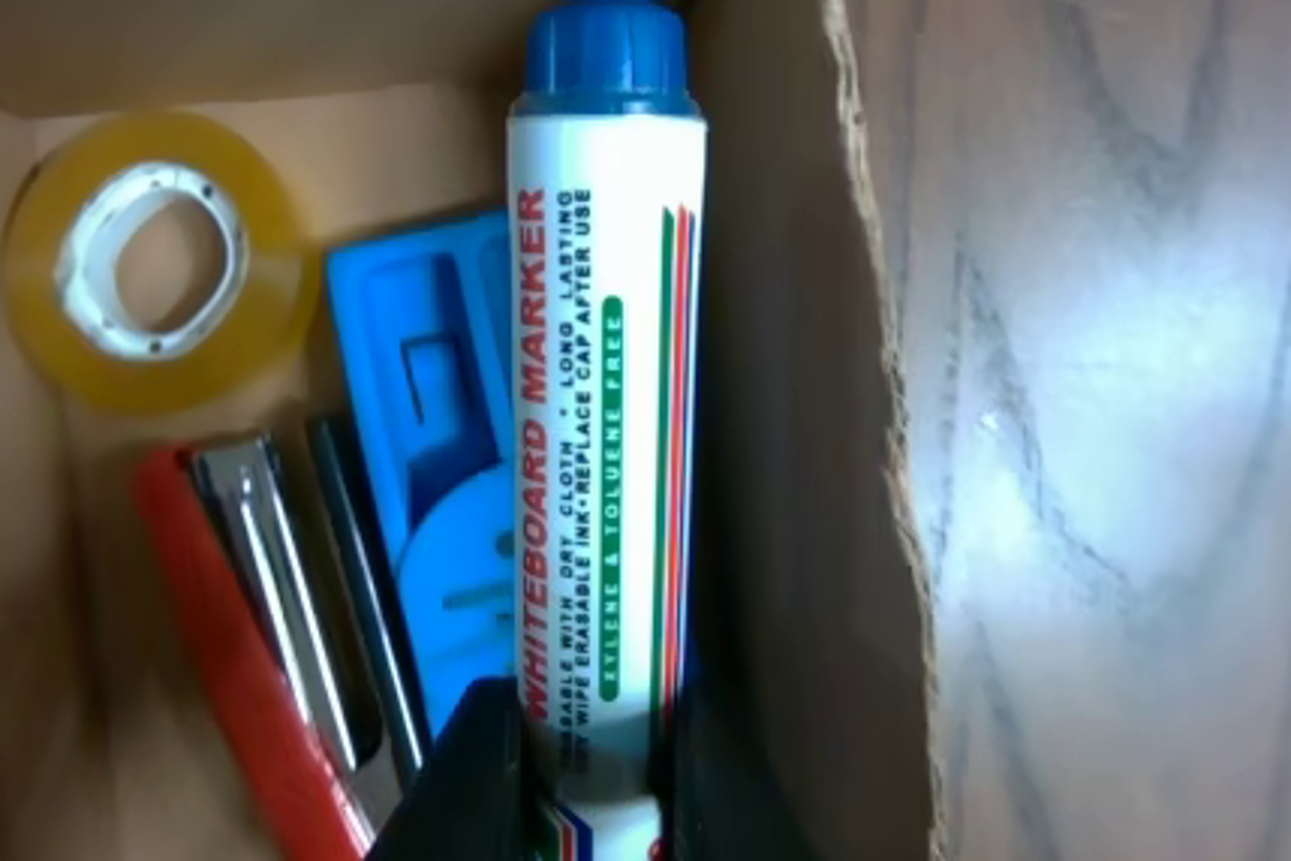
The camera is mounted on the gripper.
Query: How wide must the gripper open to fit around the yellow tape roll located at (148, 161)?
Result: about 5.5 cm
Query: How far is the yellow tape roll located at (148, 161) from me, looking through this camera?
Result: about 17.9 cm
